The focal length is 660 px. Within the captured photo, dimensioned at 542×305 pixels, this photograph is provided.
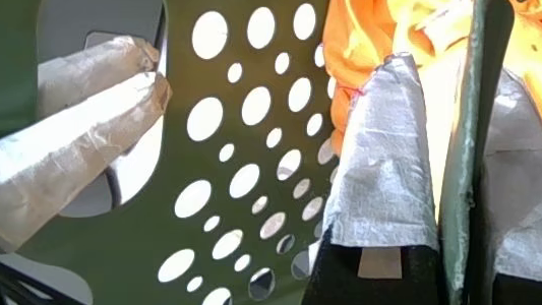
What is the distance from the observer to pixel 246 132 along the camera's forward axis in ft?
0.837

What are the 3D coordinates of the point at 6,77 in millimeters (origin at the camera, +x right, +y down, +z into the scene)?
(-82, -24, 220)

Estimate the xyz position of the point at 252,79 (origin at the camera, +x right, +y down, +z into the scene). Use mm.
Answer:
(-6, -28, 251)

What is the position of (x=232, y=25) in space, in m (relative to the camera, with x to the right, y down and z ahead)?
(-0.014, -0.046, 0.239)

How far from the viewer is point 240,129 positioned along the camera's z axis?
0.253 meters

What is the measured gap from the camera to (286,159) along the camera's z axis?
276 millimetres

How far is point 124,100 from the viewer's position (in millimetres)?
231

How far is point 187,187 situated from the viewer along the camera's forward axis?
247mm

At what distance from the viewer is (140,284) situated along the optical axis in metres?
0.253

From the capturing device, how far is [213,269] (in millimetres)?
274

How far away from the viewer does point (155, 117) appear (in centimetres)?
23.4

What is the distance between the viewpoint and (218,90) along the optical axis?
0.243 m
